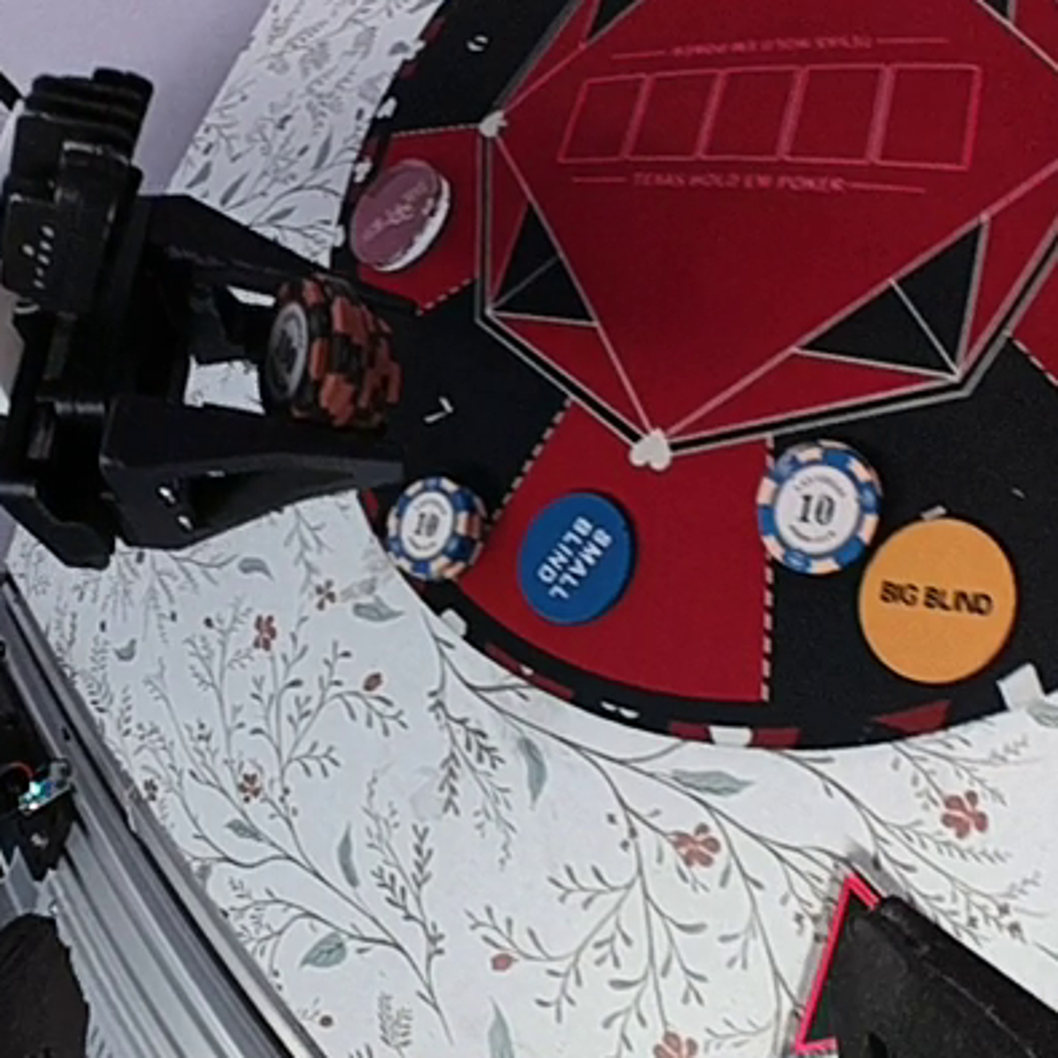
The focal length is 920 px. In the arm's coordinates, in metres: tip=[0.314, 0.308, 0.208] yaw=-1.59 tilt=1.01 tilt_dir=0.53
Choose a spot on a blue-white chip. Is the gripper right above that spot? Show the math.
Blue-white chip: at (820, 496)
Spot straight below the gripper: (889, 860)
Error right in the picture ≈ -0.004 m
Error up in the picture ≈ 0.112 m
Picture right, in the arm's axes = (cos(yaw), sin(yaw)) = (cos(-1.59), sin(-1.59)) = (-0.019, -1.000)
Picture up, in the arm's axes = (-sin(yaw), cos(yaw)) = (1.000, -0.019)
Move = error right × picture right + error up × picture up = -0.004 × (-0.019, -1.000) + 0.112 × (1.000, -0.019) = (0.112, 0.002) m
New position = tip + move = (0.314, 0.308) + (0.112, 0.002) = (0.426, 0.310) m
Length of the move = √(0.112² + 0.002²) = 0.112 m
Lined up (within 0.02 m)? 0.112 ≥ 0.02, so no
